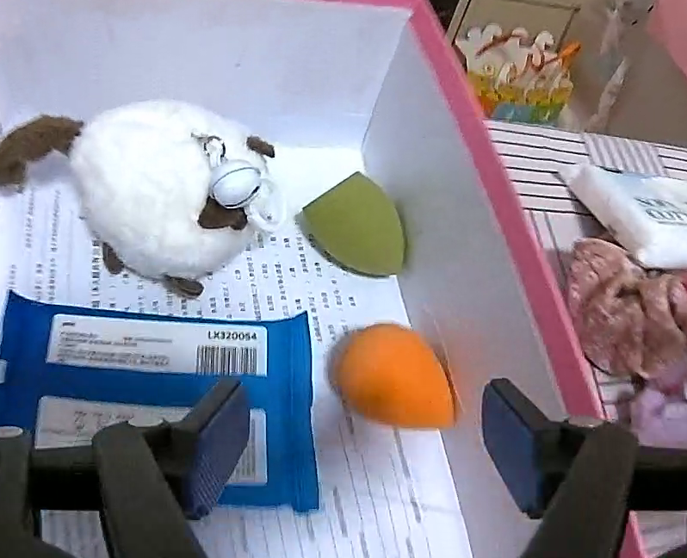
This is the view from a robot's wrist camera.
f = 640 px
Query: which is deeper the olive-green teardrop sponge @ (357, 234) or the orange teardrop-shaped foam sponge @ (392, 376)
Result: The olive-green teardrop sponge.
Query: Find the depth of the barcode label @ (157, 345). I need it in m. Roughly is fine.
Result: Roughly 0.26 m.
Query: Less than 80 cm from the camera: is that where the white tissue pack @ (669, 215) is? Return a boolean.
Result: True
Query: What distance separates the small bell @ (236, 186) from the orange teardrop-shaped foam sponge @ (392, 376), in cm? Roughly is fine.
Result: Roughly 10 cm.
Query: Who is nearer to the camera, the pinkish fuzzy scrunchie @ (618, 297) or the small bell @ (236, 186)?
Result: The small bell.
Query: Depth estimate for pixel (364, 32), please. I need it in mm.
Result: Roughly 290 mm.
